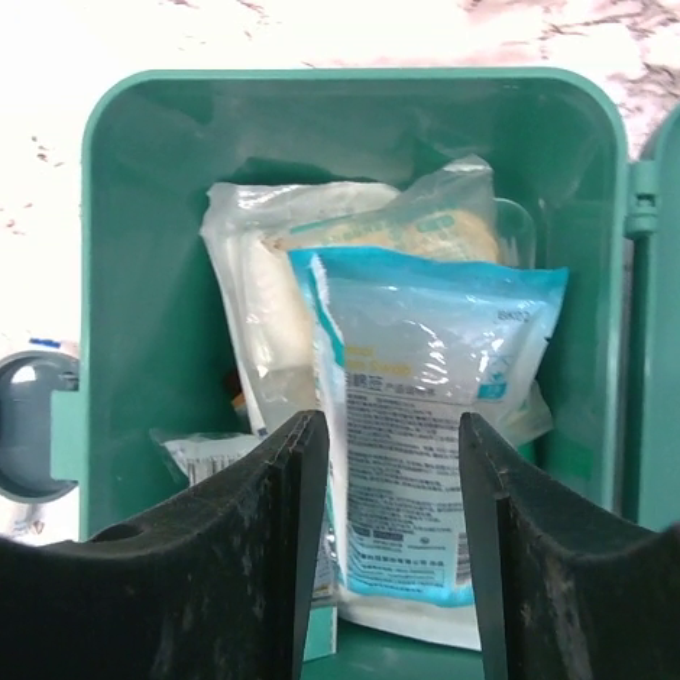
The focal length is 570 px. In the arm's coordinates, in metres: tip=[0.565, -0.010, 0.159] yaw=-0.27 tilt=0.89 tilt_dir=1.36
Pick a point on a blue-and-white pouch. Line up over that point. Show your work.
Blue-and-white pouch: pixel (424, 375)
Going straight down, the gripper lands at: (408, 409)
Offset right in the picture ≈ 0.006 m
Offset up in the picture ≈ 0.012 m
Picture right, in the arm's axes = (cos(yaw), sin(yaw)) = (cos(-0.27), sin(-0.27)) = (0.964, -0.267)
Picture up, in the arm's axes = (-sin(yaw), cos(yaw)) = (0.267, 0.964)
Move = offset right · picture right + offset up · picture up = 0.006 · (0.964, -0.267) + 0.012 · (0.267, 0.964) = (0.009, 0.010) m
Target = tip + move = (0.565, -0.010) + (0.009, 0.010) = (0.574, 0.000) m
Length of the move = √(0.009² + 0.010²) = 0.013 m
Lined up to begin with (within 0.02 m)? 0.013 < 0.02, so yes
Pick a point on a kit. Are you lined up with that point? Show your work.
Kit: pixel (104, 217)
Going straight down, the gripper lands at: (408, 409)
Offset right in the picture ≈ -0.089 m
Offset up in the picture ≈ 0.063 m
Picture right, in the arm's axes = (cos(yaw), sin(yaw)) = (cos(-0.27), sin(-0.27)) = (0.964, -0.267)
Picture up, in the arm's axes = (-sin(yaw), cos(yaw)) = (0.267, 0.964)
Move = offset right · picture right + offset up · picture up = -0.089 · (0.964, -0.267) + 0.063 · (0.267, 0.964) = (-0.069, 0.084) m
Target = tip + move = (0.565, -0.010) + (-0.069, 0.084) = (0.496, 0.074) m
Length of the move = √((-0.069)² + 0.084²) = 0.109 m
Lined up (within 0.02 m)? 0.109 ≥ 0.02, so no
